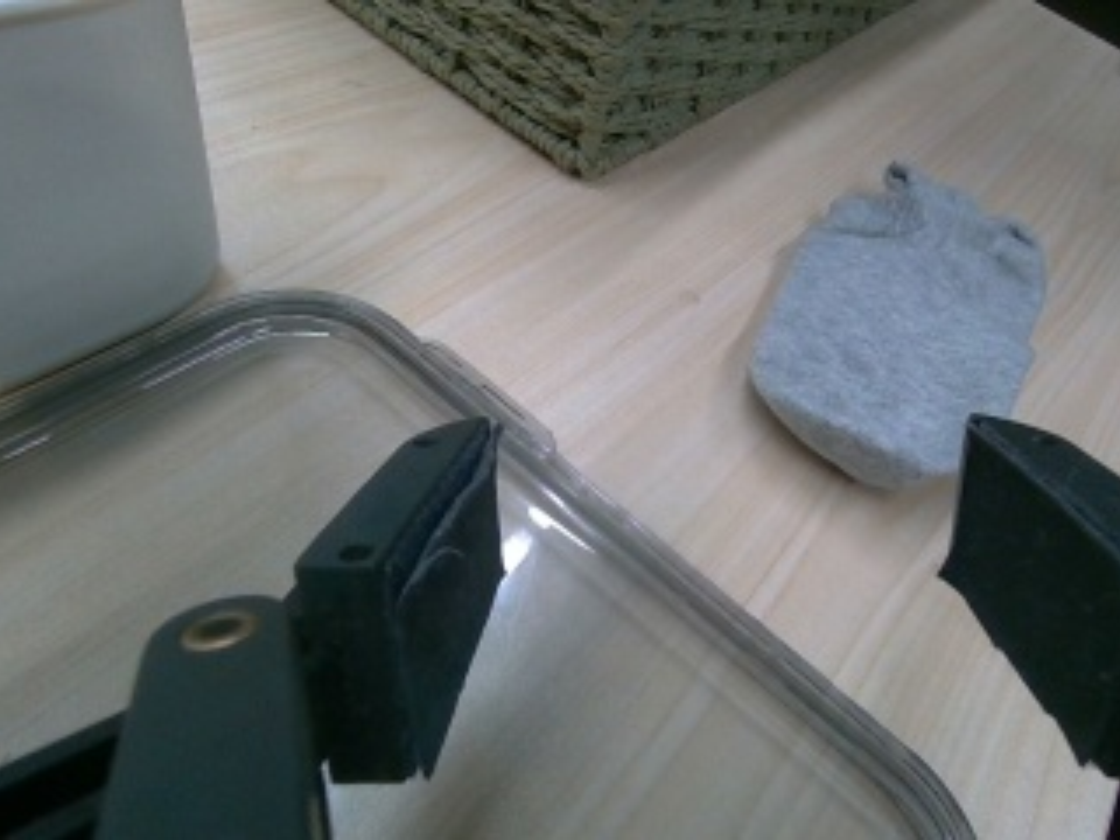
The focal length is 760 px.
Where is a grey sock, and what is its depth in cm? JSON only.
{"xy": [894, 341], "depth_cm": 22.2}
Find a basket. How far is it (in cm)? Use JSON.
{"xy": [596, 75], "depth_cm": 21.0}
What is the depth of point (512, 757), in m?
0.134
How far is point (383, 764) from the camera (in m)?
0.070
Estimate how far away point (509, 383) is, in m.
0.185
